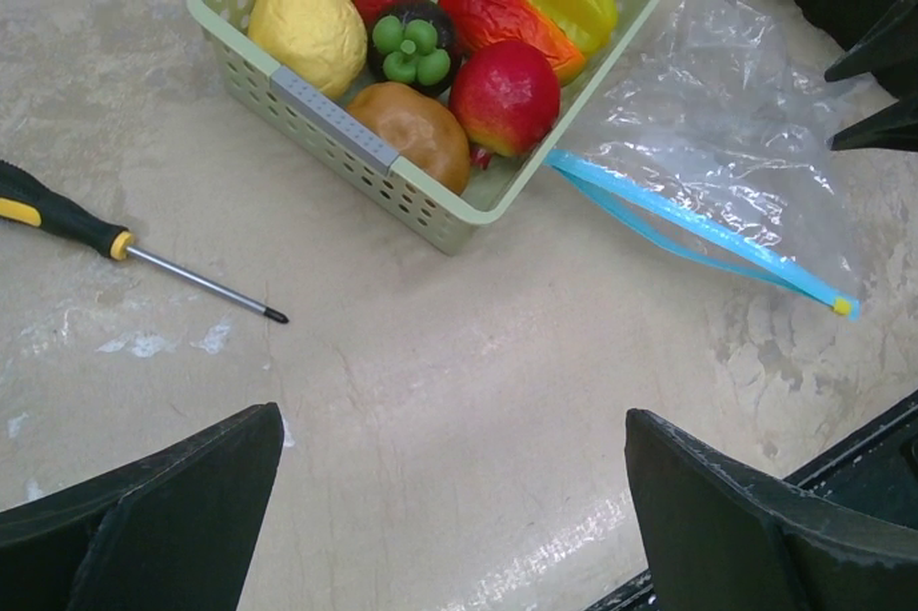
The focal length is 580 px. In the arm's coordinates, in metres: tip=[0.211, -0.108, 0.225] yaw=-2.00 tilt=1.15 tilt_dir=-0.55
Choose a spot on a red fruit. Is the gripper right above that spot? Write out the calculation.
Red fruit: pixel (506, 94)
Spot straight below the gripper: (369, 463)
Offset right in the picture: about 0.066 m
Offset up in the picture: about 0.225 m
Picture right, in the arm's axes = (cos(yaw), sin(yaw)) = (cos(-2.00), sin(-2.00)) = (-0.416, -0.909)
Picture up, in the arm's axes = (-sin(yaw), cos(yaw)) = (0.909, -0.416)
Move = offset right * picture right + offset up * picture up = 0.066 * (-0.416, -0.909) + 0.225 * (0.909, -0.416) = (0.177, -0.154) m
Target = tip + move = (0.211, -0.108) + (0.177, -0.154) = (0.388, -0.262) m
Length of the move = sqrt(0.177^2 + (-0.154)^2) = 0.235 m
Lined up (within 0.02 m)? 0.235 >= 0.02, so no
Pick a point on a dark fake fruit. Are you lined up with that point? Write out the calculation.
Dark fake fruit: pixel (411, 54)
Spot straight below the gripper: (369, 463)
Offset right in the picture: about 0.004 m
Offset up in the picture: about 0.241 m
Picture right, in the arm's axes = (cos(yaw), sin(yaw)) = (cos(-2.00), sin(-2.00)) = (-0.416, -0.909)
Picture up, in the arm's axes = (-sin(yaw), cos(yaw)) = (0.909, -0.416)
Move = offset right * picture right + offset up * picture up = 0.004 * (-0.416, -0.909) + 0.241 * (0.909, -0.416) = (0.217, -0.104) m
Target = tip + move = (0.211, -0.108) + (0.217, -0.104) = (0.428, -0.212) m
Length of the move = sqrt(0.217^2 + (-0.104)^2) = 0.241 m
Lined up (within 0.02 m)? 0.241 >= 0.02, so no
